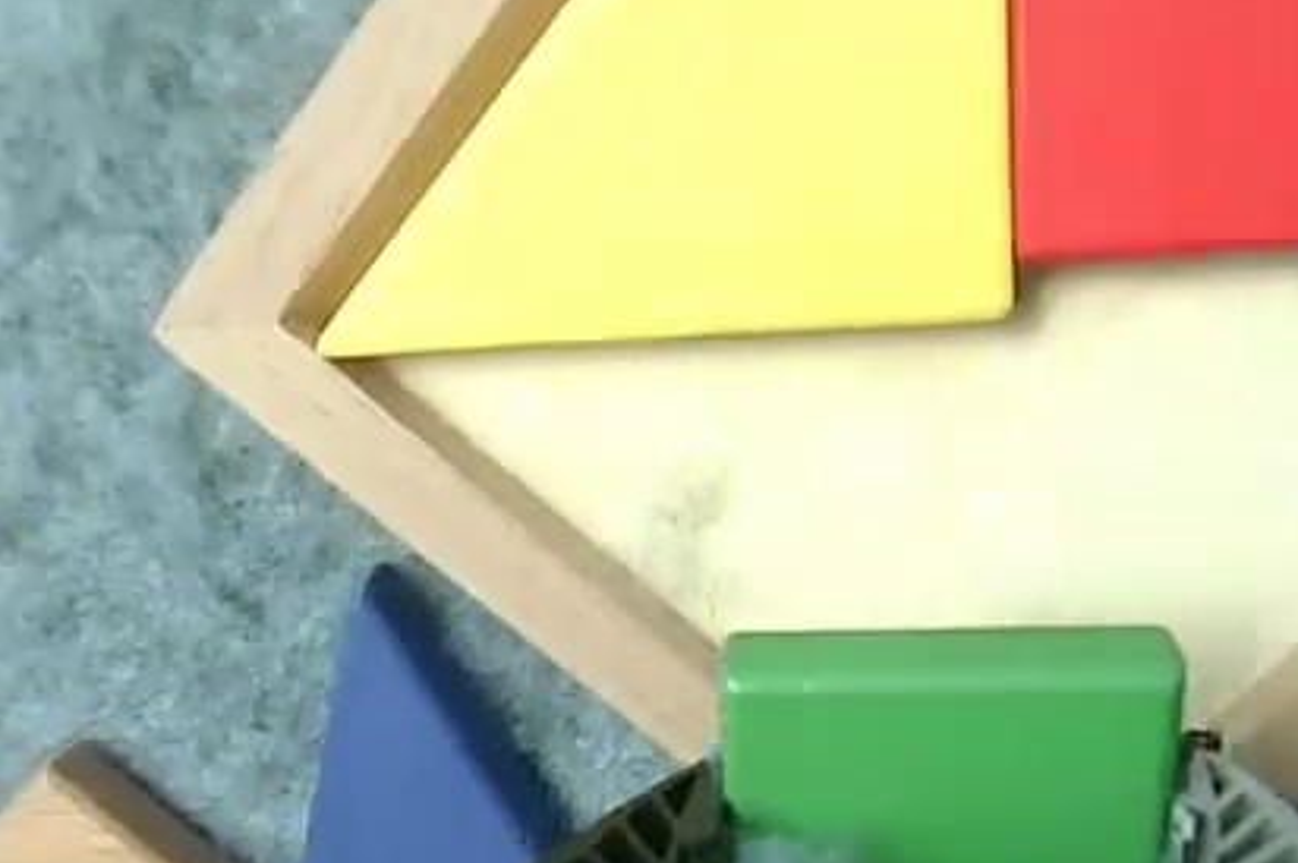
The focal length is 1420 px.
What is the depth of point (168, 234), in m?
0.146
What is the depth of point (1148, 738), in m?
0.116
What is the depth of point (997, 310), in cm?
13.4
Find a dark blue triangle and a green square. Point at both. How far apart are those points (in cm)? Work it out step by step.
Dark blue triangle: pixel (430, 814), depth ≈ 15.6 cm
Green square: pixel (949, 798), depth ≈ 11.9 cm
Gap across the image ≈ 5.5 cm
Depth gap = 15.6 - 11.9 = 3.7 cm
Distance = √(gap across the image² + depth gap²) = √(5.5² + 3.7²) = 6.6 cm
